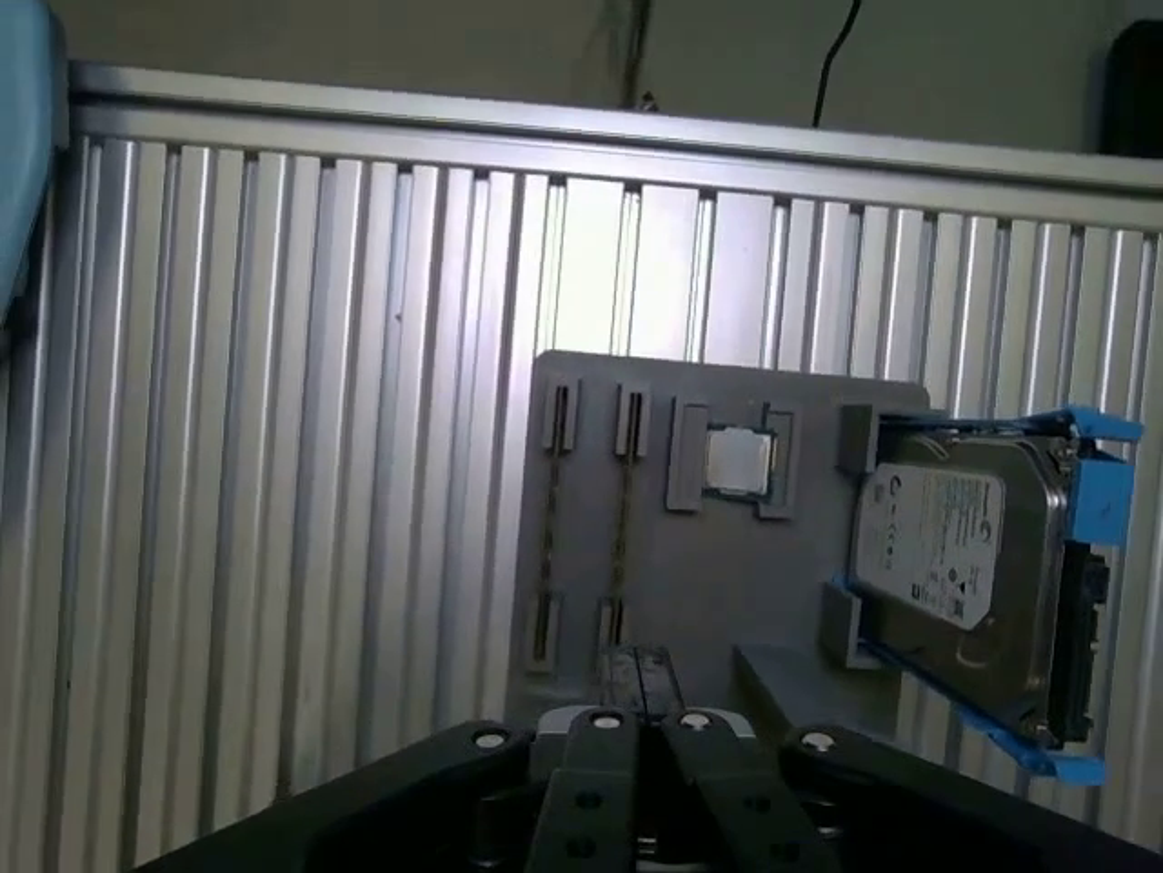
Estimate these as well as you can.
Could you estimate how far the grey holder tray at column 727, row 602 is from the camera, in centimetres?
37.2 cm

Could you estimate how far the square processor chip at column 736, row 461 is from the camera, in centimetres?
36.1 cm

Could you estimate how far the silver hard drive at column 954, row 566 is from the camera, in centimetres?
27.6 cm

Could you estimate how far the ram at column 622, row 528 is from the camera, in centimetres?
36.7 cm

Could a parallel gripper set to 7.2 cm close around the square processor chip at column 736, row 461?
yes

